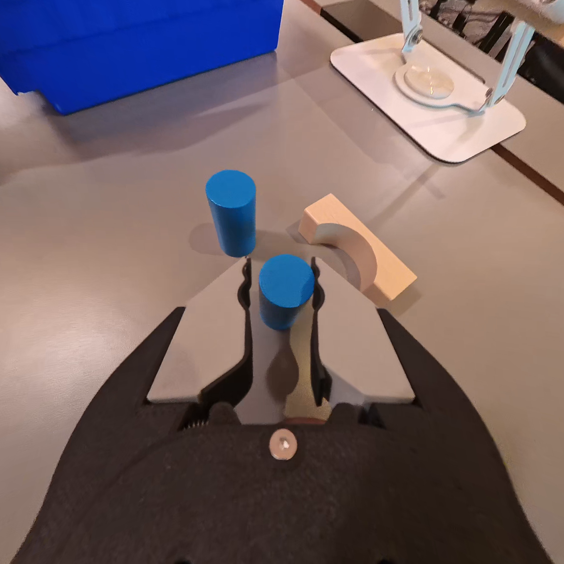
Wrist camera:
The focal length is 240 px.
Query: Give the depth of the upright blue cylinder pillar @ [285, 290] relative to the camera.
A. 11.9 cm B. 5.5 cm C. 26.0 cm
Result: A. 11.9 cm
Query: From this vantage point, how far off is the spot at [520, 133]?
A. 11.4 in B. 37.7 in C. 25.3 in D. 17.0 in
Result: A. 11.4 in
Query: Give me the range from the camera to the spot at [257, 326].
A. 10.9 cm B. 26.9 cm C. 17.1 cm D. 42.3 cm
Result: C. 17.1 cm
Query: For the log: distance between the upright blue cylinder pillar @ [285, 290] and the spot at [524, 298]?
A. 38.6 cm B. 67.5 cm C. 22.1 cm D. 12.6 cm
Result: C. 22.1 cm
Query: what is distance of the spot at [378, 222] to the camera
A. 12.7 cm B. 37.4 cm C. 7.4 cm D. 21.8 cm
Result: D. 21.8 cm
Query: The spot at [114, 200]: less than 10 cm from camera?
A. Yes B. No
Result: B. No
